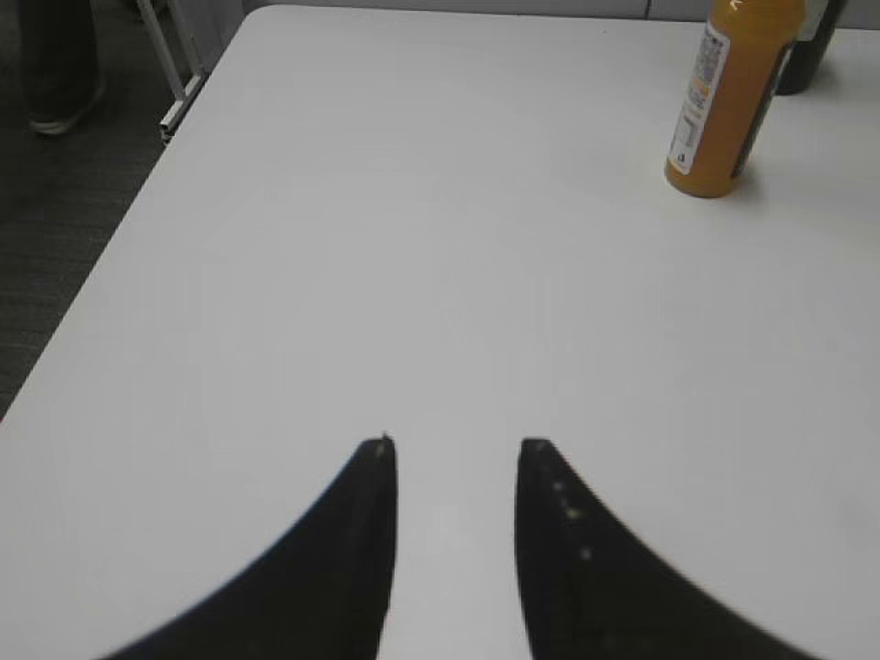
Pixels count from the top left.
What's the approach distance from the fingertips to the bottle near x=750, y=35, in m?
around 0.337m
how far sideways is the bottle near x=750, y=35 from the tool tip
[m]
right: 0.178m
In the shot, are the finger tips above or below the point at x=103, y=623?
above
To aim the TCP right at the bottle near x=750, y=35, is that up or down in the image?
up
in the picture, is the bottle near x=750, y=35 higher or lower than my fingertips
higher
